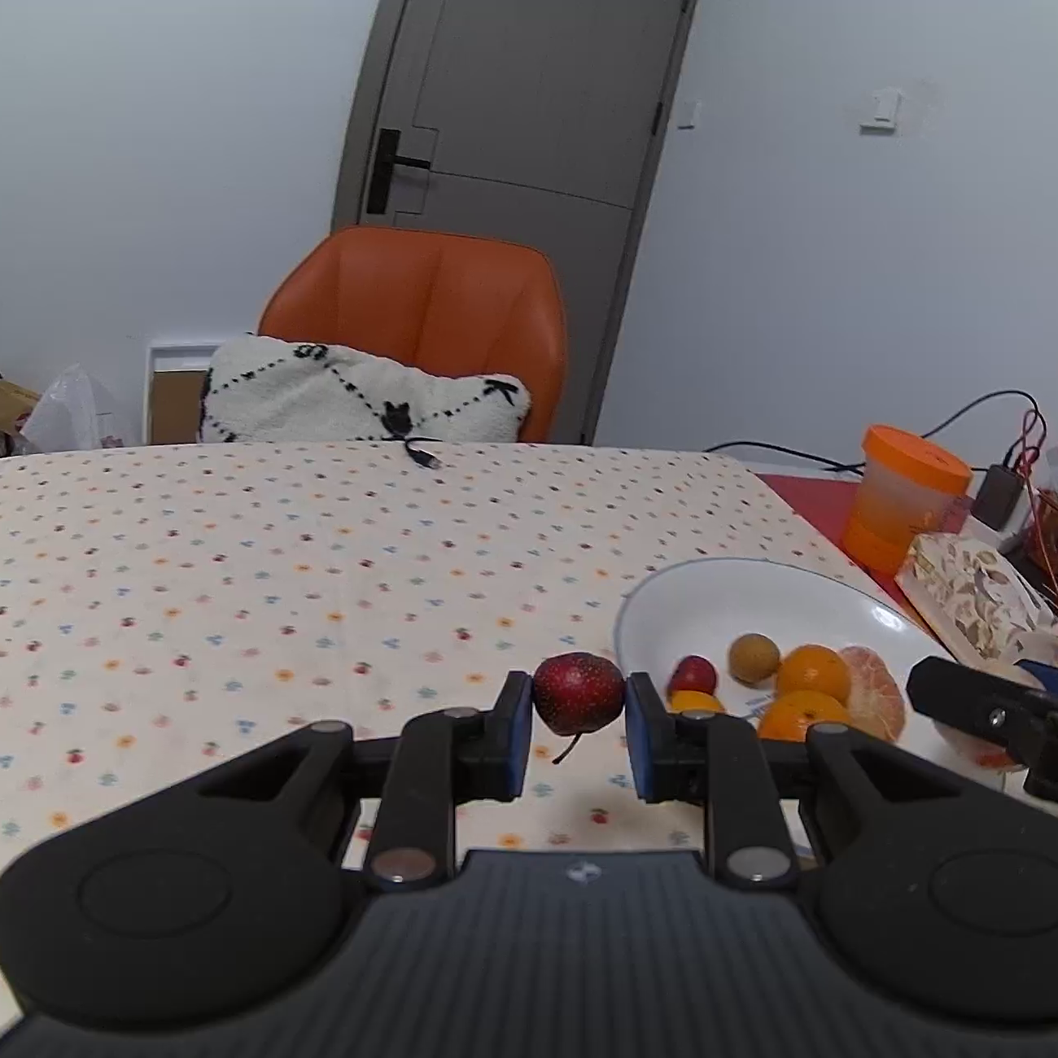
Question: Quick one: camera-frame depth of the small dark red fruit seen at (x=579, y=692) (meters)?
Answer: 0.142 meters.

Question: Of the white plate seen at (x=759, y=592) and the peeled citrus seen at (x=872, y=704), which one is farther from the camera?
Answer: The white plate.

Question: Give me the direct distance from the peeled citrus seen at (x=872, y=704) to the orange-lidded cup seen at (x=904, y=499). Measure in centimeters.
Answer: 22.8 centimeters.

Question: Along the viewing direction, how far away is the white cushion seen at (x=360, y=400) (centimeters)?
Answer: 74.9 centimeters.

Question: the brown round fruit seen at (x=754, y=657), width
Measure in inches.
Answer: 1.0 inches.

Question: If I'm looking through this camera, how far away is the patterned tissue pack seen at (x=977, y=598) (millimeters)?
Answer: 352 millimeters.

